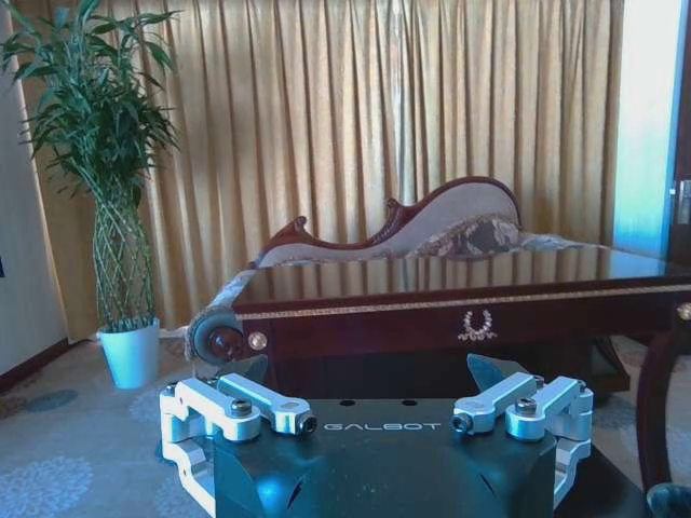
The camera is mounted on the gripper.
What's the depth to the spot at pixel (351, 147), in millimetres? roughly 3031 mm
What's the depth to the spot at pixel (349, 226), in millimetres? roughly 3147 mm
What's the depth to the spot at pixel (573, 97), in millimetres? roughly 3134 mm
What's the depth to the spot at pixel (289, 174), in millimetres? roughly 3049 mm
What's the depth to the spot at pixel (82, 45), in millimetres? roughly 2132 mm
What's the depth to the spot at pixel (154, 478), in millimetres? roughly 1646 mm
